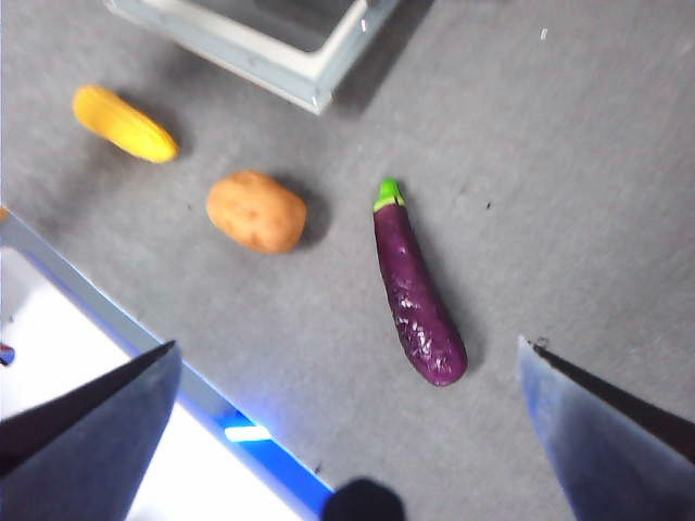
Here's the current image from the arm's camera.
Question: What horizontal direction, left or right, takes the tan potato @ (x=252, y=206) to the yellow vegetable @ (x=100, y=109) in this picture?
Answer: Left

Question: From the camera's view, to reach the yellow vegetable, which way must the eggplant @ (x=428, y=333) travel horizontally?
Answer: Left

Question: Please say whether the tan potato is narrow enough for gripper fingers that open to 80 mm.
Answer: Yes

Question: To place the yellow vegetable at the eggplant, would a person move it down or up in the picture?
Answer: Down

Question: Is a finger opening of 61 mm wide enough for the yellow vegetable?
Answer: Yes

